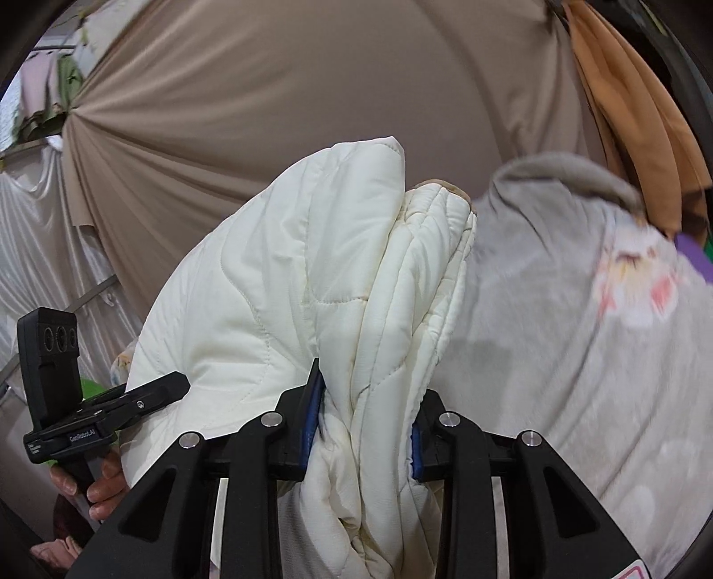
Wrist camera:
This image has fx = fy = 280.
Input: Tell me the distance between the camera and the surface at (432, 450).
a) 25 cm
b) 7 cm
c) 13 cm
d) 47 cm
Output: b)
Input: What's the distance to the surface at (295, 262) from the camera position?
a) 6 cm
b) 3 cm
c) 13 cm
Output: c)
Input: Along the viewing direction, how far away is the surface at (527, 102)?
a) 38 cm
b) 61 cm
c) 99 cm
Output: a)
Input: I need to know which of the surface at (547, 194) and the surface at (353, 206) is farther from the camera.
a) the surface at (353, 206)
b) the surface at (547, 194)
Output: b)
